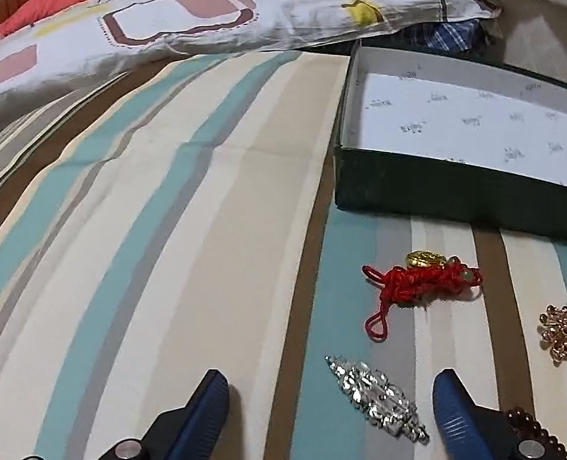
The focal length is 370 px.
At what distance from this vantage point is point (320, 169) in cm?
21.0

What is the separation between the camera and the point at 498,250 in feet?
0.522

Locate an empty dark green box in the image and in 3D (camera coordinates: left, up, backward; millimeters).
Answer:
(380, 186), at (-46, 21, -170)

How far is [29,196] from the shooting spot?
221 millimetres

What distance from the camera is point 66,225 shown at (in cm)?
19.2

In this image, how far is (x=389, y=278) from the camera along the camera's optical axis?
0.141 meters

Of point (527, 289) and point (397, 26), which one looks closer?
point (527, 289)

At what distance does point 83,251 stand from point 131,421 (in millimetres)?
100

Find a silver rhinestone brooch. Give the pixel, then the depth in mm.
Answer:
(380, 406), 110 mm

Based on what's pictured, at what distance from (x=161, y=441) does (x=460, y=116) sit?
0.292m

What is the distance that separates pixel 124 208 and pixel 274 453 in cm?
15.4

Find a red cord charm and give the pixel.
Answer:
(422,282)

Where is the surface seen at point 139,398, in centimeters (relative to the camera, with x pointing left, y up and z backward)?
(5.5, -6.0, -11.8)

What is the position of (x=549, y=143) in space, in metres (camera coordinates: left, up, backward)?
(-0.214, 0.081, -0.239)

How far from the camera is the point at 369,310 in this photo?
0.140 metres

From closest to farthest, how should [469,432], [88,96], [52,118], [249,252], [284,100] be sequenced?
[469,432] → [249,252] → [284,100] → [52,118] → [88,96]

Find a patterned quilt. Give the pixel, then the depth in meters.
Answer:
(166,20), 0.512 meters

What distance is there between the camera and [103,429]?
0.109 meters

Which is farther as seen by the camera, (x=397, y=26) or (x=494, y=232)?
(x=397, y=26)

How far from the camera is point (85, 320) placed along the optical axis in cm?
14.4

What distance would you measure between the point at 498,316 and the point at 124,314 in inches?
6.34
